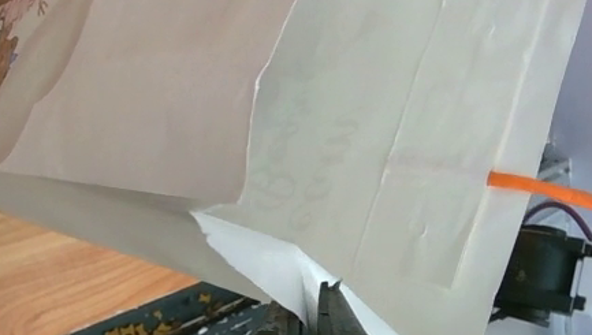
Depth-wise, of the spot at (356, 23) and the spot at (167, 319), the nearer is the spot at (356, 23).
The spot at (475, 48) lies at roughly 21.2 cm from the camera.
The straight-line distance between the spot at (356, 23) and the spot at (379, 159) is 5.2 cm.
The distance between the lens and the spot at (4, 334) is 33.2 cm.
